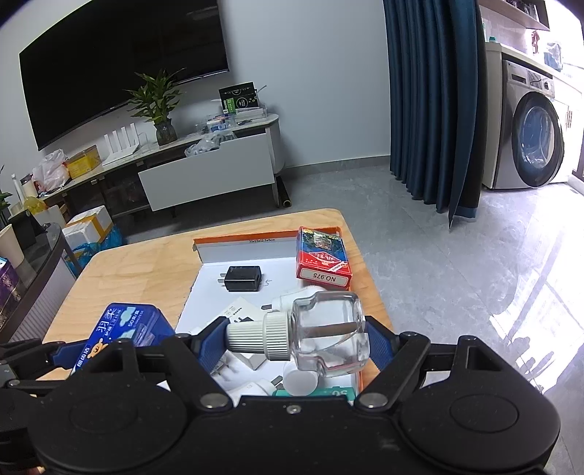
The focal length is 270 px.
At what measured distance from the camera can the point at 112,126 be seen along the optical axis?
1.209 m

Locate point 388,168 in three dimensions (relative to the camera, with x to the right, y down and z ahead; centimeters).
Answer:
(61.0, -58.0, 165.0)

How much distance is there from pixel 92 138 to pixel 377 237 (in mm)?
1714

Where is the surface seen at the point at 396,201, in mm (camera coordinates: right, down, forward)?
(518, -284, 1306)

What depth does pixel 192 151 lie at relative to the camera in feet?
3.445

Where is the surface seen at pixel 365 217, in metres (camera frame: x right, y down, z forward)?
(0.324, -0.182, 1.218)

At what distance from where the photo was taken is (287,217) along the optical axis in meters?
0.531

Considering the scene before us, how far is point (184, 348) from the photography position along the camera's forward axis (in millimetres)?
86

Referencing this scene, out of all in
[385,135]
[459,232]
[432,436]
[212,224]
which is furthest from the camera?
[385,135]

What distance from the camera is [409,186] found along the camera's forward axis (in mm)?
1338

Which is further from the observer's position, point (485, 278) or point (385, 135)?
point (385, 135)

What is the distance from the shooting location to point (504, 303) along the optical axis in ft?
2.383

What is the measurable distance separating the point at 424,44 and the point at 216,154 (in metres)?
1.045

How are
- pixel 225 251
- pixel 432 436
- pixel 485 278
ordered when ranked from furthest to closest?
pixel 485 278 > pixel 225 251 > pixel 432 436

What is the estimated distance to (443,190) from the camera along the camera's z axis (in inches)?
43.02

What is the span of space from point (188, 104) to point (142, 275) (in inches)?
49.97

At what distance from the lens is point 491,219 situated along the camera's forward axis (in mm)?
1094

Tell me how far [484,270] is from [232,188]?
110.5cm

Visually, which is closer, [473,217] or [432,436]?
[432,436]

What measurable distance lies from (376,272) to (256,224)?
555 millimetres

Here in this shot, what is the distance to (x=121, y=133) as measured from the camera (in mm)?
1221

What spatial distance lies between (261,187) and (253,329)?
1520 mm

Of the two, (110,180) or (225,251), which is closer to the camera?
(225,251)
